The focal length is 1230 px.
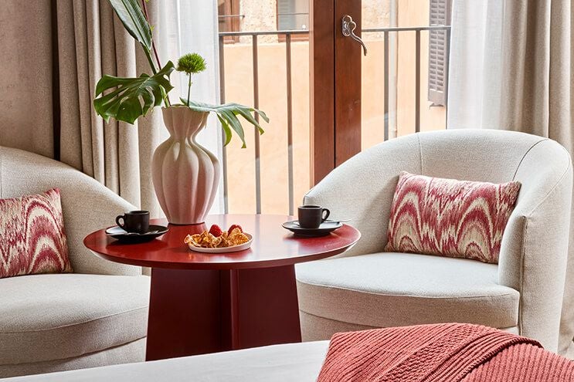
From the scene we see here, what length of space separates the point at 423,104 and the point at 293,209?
2.95 ft

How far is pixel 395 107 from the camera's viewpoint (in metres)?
5.64

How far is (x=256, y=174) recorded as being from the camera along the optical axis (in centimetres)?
591

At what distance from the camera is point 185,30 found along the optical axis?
503 centimetres

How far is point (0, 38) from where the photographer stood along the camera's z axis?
494 centimetres

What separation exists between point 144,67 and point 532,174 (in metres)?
1.63

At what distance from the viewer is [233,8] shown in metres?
5.39

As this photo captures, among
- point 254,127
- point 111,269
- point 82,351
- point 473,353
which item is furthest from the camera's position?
point 254,127

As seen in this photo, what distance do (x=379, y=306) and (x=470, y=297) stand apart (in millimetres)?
285

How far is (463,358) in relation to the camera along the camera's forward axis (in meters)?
1.77

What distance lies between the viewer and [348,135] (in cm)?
547

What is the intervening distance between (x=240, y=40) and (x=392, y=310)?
2.16m

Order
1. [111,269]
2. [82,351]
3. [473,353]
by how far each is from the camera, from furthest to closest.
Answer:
[111,269] → [82,351] → [473,353]

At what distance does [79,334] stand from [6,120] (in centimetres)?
170

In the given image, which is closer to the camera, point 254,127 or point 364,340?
point 364,340

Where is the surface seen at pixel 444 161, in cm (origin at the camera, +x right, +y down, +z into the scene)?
(62, -12, 484)

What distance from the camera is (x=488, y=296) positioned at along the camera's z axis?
3.66 meters

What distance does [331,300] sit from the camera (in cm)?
388

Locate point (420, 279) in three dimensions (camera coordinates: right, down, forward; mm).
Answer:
(418, 278, 3854)

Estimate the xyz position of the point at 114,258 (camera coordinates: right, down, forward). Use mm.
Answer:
(-458, 181, 3275)

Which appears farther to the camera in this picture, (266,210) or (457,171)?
(266,210)

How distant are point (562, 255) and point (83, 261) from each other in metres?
1.70
